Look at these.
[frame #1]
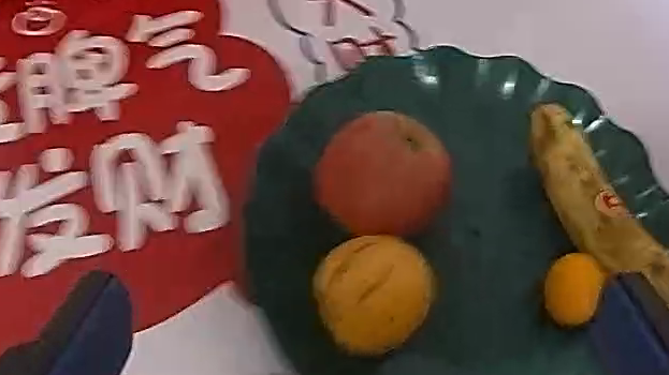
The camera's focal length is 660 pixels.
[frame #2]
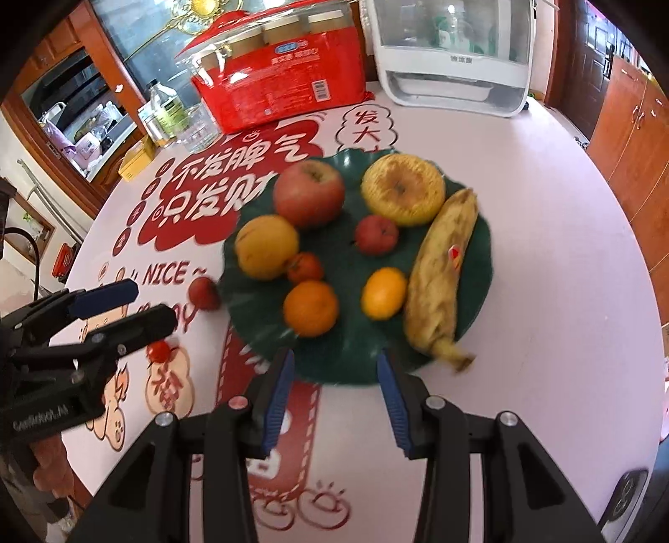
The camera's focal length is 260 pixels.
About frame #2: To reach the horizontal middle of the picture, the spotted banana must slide left.
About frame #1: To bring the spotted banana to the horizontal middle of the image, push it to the left.
